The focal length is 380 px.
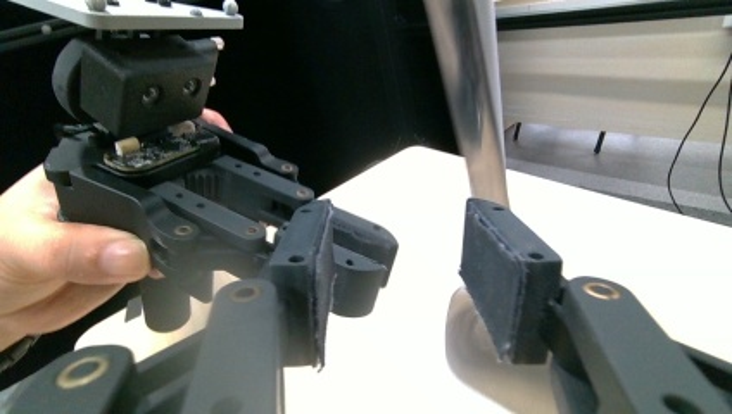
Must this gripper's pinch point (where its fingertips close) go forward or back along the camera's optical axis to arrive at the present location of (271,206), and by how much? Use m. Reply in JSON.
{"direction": "forward", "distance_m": 0.049}

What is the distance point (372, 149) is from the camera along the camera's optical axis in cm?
157.7

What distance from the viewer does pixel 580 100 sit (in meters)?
1.50

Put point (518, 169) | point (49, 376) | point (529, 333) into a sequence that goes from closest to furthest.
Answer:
1. point (49, 376)
2. point (529, 333)
3. point (518, 169)

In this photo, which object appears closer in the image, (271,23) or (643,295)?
(643,295)

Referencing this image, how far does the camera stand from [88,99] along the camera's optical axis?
0.450 ft

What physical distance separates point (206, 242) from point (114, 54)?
72 millimetres

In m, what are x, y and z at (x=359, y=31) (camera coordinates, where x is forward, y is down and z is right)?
(1.375, -0.642, -0.020)

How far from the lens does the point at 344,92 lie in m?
1.43

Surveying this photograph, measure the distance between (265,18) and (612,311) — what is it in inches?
52.62

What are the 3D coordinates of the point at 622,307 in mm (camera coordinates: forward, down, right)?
(61, 17, 42)

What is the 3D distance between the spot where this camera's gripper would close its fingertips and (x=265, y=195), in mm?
71

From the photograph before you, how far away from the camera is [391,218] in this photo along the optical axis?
53.6 centimetres

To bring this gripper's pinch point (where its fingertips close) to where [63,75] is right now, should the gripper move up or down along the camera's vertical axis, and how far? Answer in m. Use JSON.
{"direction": "up", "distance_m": 0.055}

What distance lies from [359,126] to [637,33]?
3.305ft

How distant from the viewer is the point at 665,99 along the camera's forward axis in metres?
1.30

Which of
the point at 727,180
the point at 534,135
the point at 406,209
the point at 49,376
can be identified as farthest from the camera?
the point at 534,135

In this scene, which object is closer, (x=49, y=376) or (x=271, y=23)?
(x=49, y=376)

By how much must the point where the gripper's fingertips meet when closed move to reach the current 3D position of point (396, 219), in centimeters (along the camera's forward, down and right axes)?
(41.5, 1.2, 3.4)

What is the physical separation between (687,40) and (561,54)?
0.38m

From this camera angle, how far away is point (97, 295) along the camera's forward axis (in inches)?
6.81

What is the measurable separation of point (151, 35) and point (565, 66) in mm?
1662

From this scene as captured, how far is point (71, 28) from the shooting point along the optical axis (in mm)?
896

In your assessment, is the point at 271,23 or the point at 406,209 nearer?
the point at 406,209

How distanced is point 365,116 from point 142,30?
4.610ft

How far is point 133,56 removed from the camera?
13.2 centimetres

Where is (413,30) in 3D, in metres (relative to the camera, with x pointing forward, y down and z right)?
(1.341, -0.633, 0.172)
